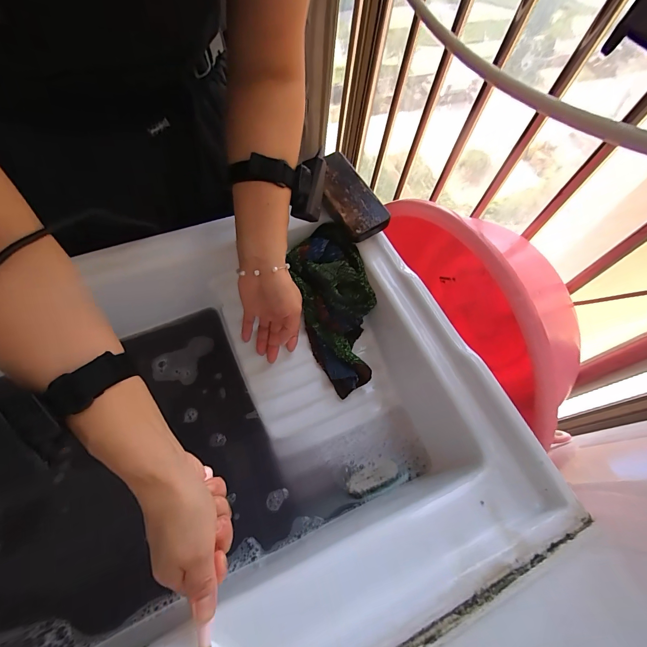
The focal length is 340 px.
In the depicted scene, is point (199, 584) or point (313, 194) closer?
point (199, 584)

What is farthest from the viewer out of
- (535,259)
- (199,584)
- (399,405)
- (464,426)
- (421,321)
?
(535,259)

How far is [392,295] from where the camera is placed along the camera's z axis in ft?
1.526

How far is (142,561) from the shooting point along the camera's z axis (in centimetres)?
43.7

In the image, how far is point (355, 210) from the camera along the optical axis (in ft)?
1.507

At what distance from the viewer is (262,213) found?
363 millimetres

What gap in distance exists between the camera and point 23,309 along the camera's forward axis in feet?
0.732

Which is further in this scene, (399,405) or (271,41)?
(399,405)

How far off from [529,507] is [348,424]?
22.5 centimetres

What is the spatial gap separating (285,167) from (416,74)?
1.818ft

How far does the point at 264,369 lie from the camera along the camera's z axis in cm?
48.0

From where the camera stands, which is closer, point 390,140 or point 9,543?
point 9,543

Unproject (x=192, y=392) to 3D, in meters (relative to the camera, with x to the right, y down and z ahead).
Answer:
(-0.185, 0.097, 0.476)

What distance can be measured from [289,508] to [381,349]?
24.9 centimetres

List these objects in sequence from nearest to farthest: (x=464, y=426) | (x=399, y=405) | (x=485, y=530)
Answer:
(x=485, y=530)
(x=464, y=426)
(x=399, y=405)

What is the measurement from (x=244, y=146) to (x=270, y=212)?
8.4 centimetres

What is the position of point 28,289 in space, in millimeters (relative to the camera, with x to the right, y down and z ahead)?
(-201, -23, 228)

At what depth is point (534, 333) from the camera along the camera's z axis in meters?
0.418

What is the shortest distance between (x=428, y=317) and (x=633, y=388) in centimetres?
70.7

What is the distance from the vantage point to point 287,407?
47.4 centimetres

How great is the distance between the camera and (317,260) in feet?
1.560

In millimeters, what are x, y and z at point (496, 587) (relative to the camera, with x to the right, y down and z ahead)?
(146, 222, 282)

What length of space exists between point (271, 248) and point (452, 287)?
554mm
